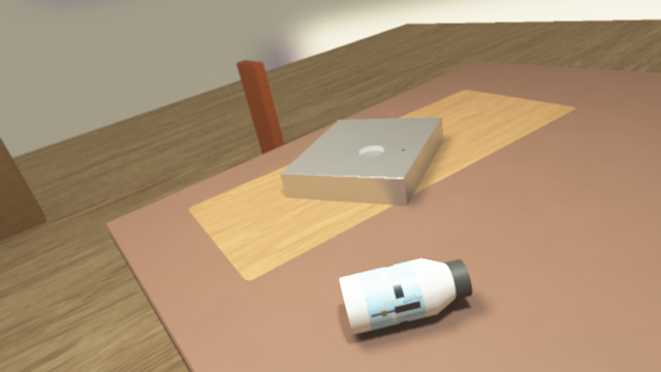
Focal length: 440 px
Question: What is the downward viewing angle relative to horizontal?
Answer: 27 deg.

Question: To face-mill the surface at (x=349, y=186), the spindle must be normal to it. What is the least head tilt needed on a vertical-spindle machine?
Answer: 90 deg.

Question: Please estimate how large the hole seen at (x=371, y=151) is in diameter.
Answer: 4 cm.

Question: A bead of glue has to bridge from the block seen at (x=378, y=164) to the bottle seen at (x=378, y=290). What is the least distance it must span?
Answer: 14 cm.

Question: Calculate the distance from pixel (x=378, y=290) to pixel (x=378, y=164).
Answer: 23 cm.

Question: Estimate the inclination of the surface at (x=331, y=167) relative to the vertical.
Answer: 90 deg.

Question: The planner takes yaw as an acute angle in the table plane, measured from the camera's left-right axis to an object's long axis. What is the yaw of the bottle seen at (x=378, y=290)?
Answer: 7 deg.

